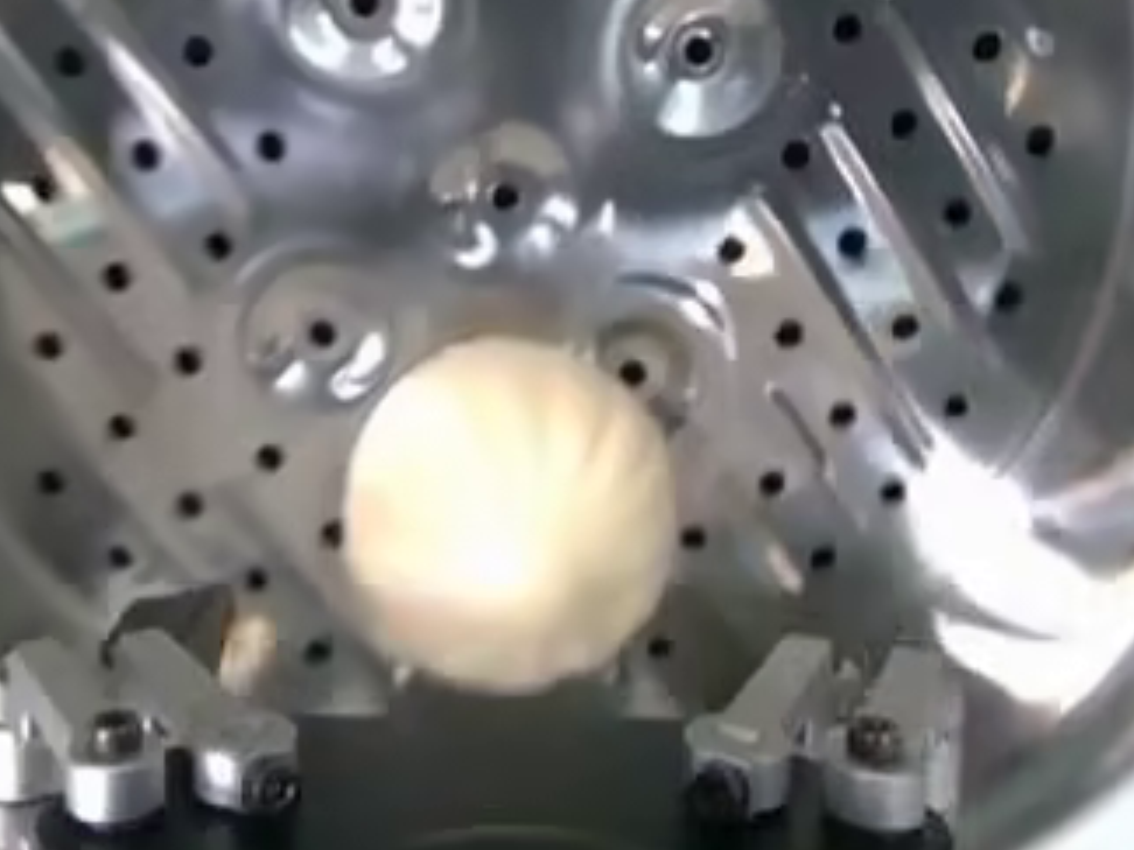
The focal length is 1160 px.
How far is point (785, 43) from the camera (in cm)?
24.8
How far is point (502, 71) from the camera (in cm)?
24.9
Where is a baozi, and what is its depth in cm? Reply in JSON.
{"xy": [505, 512], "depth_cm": 23.3}
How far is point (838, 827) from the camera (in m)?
0.148
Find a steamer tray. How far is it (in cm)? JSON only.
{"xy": [845, 215], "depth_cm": 25.9}
